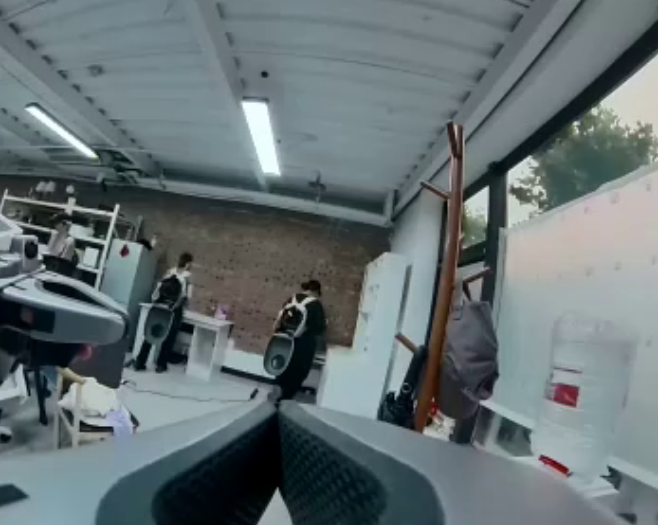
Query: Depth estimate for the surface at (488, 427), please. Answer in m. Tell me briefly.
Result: Its depth is about 1.85 m.
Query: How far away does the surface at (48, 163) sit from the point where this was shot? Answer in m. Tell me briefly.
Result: Close to 3.44 m.
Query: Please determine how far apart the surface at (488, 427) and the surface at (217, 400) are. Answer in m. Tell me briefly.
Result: Close to 2.52 m.
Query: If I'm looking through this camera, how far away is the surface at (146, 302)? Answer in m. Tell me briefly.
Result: Close to 3.62 m.
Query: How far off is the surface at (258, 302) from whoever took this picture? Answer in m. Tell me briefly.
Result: It's about 3.96 m away.
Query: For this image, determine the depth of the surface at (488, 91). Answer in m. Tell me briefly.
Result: It's 1.64 m away.
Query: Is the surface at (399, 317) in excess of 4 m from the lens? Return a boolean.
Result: False
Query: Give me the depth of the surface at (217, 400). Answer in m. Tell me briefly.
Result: Roughly 2.70 m from the viewpoint.
